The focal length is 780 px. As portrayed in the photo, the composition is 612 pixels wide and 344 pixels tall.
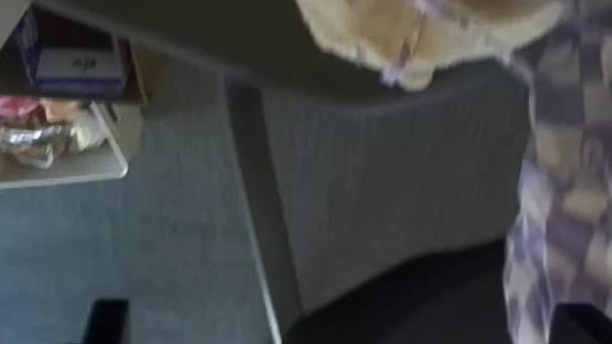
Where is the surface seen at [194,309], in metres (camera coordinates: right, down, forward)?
(-0.341, 0.420, 2.344)

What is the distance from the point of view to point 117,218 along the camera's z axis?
2085 mm

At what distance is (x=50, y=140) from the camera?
1702mm

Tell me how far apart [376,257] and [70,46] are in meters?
0.94

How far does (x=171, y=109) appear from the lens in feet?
5.78

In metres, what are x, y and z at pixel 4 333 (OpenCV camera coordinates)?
(-1.085, 0.584, 2.677)

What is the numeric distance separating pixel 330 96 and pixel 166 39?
12.6 cm

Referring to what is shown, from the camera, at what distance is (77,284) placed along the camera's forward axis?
7.735 ft

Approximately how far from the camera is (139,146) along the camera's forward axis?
186.3cm

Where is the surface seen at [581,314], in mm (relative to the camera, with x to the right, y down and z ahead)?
(53, 28, 161)

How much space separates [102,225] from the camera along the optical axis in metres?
2.11

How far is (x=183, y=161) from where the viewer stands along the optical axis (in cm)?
187.7

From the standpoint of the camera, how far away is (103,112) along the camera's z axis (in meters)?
1.59

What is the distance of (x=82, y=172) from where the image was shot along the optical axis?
5.658 feet

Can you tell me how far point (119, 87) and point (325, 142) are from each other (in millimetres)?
504
